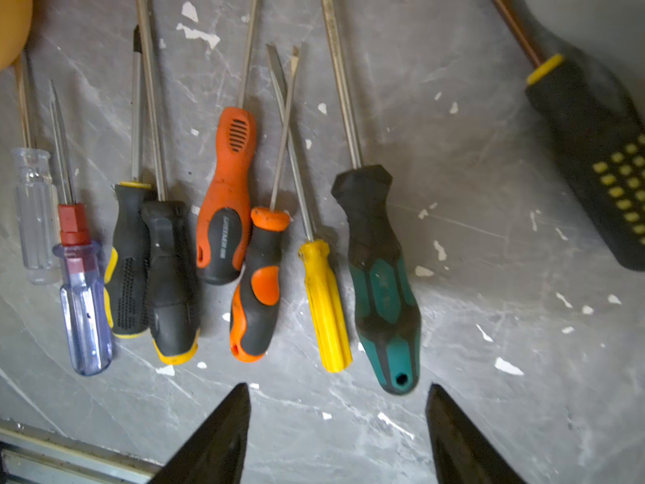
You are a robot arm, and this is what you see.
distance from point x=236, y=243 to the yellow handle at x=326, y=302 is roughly 2.3 in
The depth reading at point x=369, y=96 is 5.5 in.
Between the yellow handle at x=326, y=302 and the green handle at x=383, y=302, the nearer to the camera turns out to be the green handle.
